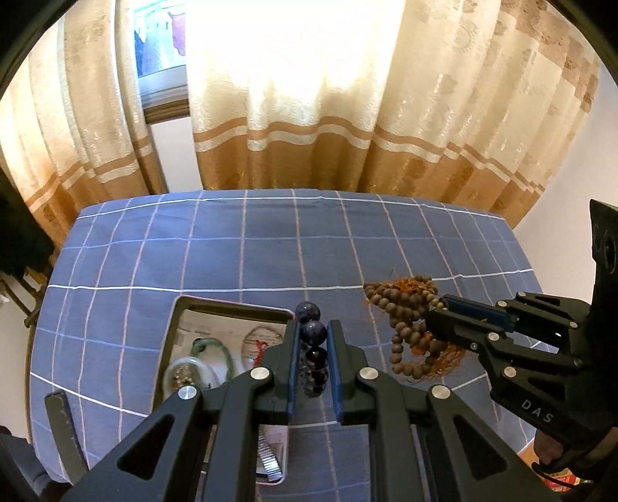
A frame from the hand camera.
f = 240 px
### How far away from the viewer does the jewelry tray sit, in cm?
~27.5 cm

### Let me check the distance from the blue checked cloth near x=270, y=239 to pixel x=230, y=322. Report lengths in cm.
~14.7 cm

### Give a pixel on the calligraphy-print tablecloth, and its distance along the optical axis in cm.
Calligraphy-print tablecloth not visible

